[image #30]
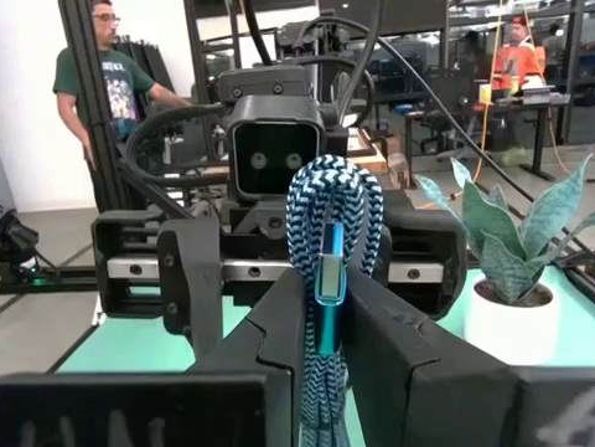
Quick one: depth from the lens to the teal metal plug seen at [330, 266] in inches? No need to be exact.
4 in
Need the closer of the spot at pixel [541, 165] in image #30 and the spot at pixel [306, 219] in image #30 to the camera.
the spot at pixel [306, 219] in image #30
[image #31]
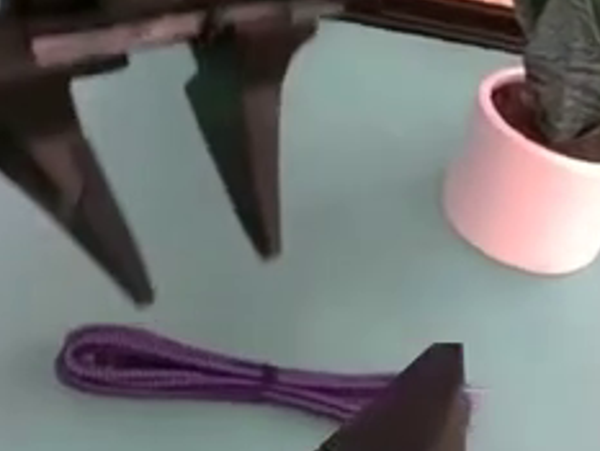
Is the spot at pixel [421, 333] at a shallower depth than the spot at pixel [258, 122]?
nope
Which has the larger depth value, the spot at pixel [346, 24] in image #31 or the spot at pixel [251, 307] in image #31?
the spot at pixel [346, 24] in image #31
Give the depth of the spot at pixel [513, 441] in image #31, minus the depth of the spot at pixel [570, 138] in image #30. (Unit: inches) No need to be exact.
-155 in
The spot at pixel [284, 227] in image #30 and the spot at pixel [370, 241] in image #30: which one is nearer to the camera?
the spot at pixel [370, 241] in image #30
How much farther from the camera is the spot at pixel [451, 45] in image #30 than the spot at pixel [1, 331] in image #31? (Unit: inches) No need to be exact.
131 in
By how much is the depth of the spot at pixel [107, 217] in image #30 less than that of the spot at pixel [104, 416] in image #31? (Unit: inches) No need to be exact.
5 in
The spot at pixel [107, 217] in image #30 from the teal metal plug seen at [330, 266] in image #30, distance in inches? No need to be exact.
6 in
